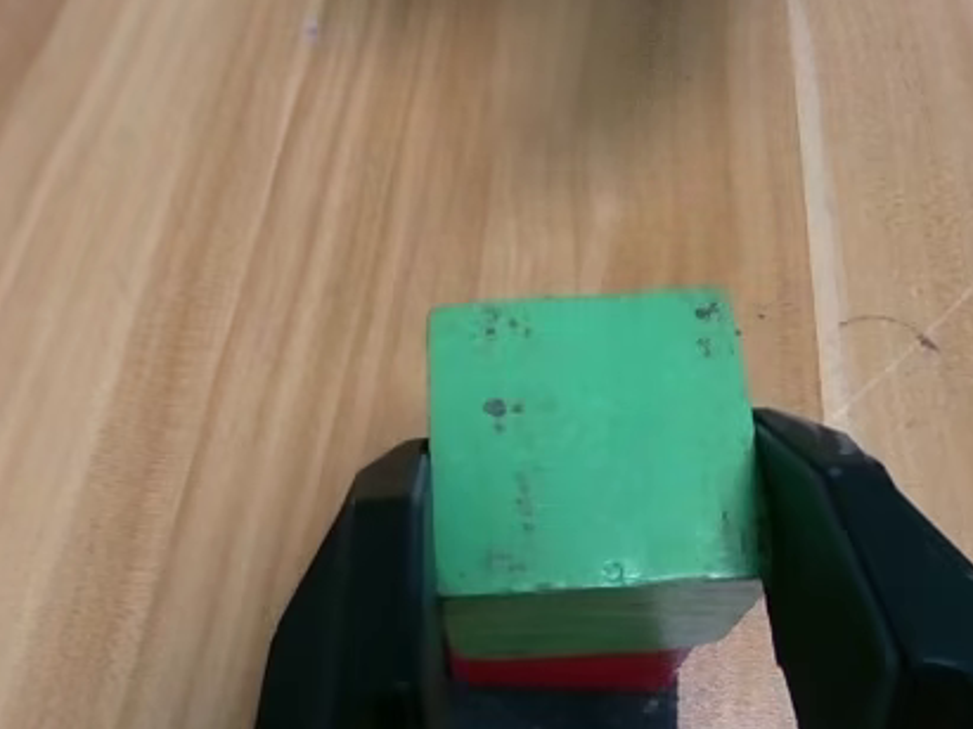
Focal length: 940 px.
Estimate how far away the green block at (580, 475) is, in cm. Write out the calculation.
True size: about 3.8 cm
Endpoints: (433, 485), (755, 465)
Apparent size = sqrt((755 - 433)^2 + (485 - 465)^2) = 323 px
Distance = focal length * true size / apparent size = 940 * 3.8 / 323 = 11.1 cm
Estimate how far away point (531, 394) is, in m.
0.115
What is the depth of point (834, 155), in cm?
24.1
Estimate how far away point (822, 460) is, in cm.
10.0
